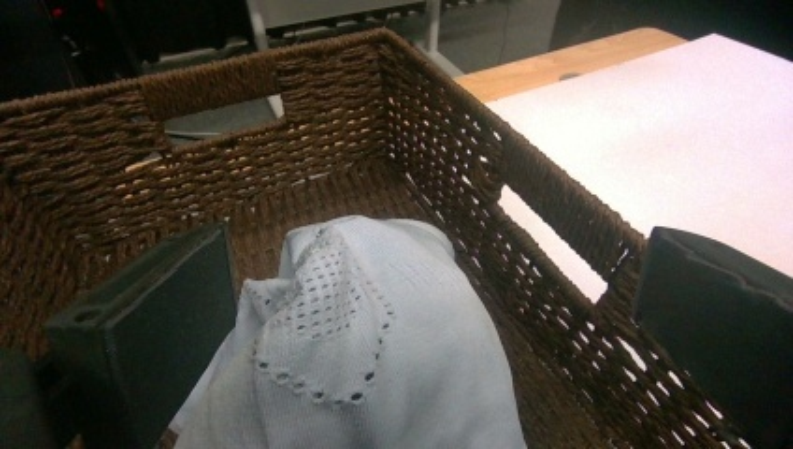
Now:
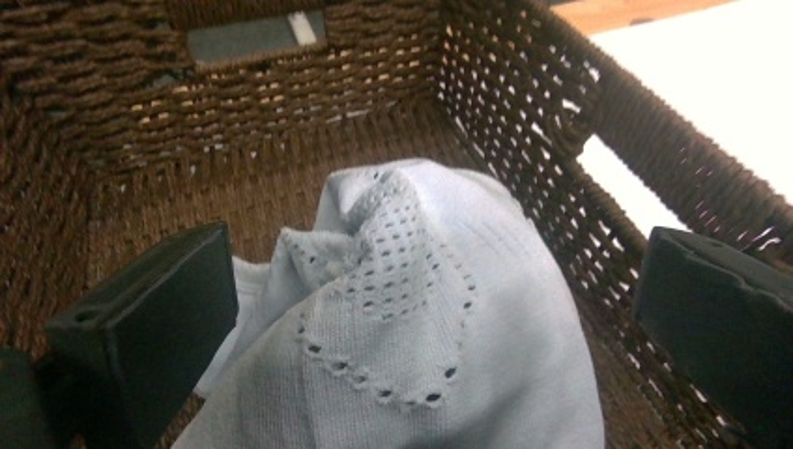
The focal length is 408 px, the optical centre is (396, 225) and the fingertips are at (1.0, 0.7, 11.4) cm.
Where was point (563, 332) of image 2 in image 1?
[473, 344]
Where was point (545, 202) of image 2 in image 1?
[481, 241]
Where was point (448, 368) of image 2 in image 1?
[367, 373]
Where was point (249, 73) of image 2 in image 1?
[219, 150]
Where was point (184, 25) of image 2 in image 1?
[161, 116]
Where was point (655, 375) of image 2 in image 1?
[583, 383]
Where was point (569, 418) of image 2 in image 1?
[484, 415]
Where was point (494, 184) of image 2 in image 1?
[430, 229]
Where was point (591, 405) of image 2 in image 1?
[507, 404]
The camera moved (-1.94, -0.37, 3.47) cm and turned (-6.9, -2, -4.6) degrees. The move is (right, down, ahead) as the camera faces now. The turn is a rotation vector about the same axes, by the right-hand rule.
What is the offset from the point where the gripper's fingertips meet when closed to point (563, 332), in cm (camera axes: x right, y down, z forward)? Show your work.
Match in image 1: (473, 344)
Lens distortion: small
Without the rotation = (473, 344) rotated by (6.9, 2, 4.6) degrees = (478, 299)
Disparity in x = 478 - 563 = -85 px
Pixels from centre = 478 - 396 = 82 px
Depth = (focal length * move right - pixels from centre * move ahead) / disparity = (408 * (-1.94) - 82 * 3.47) / (-85) = (-791.52 - 284.54) / (-85) = -1076.06 / (-85) = 12.7 cm
Right of the camera = (x - centre x) * depth / focal length = (563 - 396) * 12.7 / 408 = 5.2 cm
Down from the camera = (y - centre y) * depth / focal length = (332 - 225) * 12.7 / 408 = 3.3 cm
From the fingertips = (right, down, depth) - fingertips = (5.2, 3.3, 12.7) - (1.0, 0.7, 11.4) = (4.2, 2.6, 1.3) cm
Between the fingers? no
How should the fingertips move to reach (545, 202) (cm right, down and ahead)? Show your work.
Match in image 1: (481, 241)
Lens distortion: small
Without the rotation = (481, 241) rotated by (6.9, 2, 4.6) degrees = (497, 199)
Disparity in x = 497 - 545 = -48 px
Pixels from centre = 497 - 396 = 101 px
Depth = (focal length * move right - pixels from centre * move ahead) / disparity = (408 * (-1.94) - 101 * 3.47) / (-48) = (-791.52 - 350.47) / (-48) = -1141.99 / (-48) = 23.8 cm
Right of the camera = (x - centre x) * depth / focal length = (545 - 396) * 23.8 / 408 = 8.7 cm
Down from the camera = (y - centre y) * depth / focal length = (202 - 225) * 23.8 / 408 = -1.3 cm
From the fingertips = (right, down, depth) - fingertips = (8.7, -1.3, 23.8) - (1.0, 0.7, 11.4) = (7.7, -2.0, 12.4) cm
Between the fingers? no
